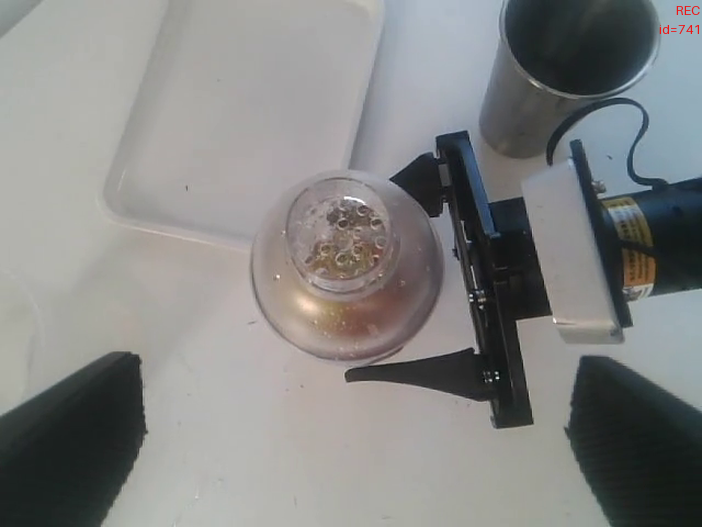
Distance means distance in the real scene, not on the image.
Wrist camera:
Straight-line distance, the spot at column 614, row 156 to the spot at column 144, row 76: 383 mm.
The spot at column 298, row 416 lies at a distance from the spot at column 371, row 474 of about 64 mm.
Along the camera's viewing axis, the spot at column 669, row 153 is 416 mm out.
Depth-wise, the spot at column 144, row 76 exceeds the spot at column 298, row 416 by 65 mm.
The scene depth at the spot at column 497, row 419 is 255 mm.
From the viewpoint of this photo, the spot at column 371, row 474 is 376 mm away.
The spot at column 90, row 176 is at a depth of 431 mm.
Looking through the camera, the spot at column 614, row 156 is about 417 mm away.
